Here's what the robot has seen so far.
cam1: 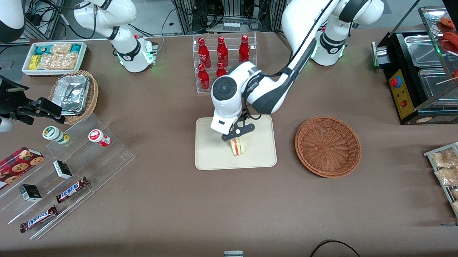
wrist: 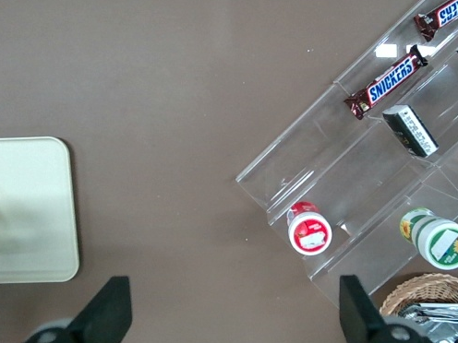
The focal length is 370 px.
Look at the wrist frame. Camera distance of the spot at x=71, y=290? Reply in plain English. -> The spot at x=71, y=290 sits about 691mm away.
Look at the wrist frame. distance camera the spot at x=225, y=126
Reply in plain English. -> Depth: 615mm.
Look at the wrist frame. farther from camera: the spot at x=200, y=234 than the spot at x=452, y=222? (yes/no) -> yes
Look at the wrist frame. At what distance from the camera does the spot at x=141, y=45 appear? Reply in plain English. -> 608mm from the camera.
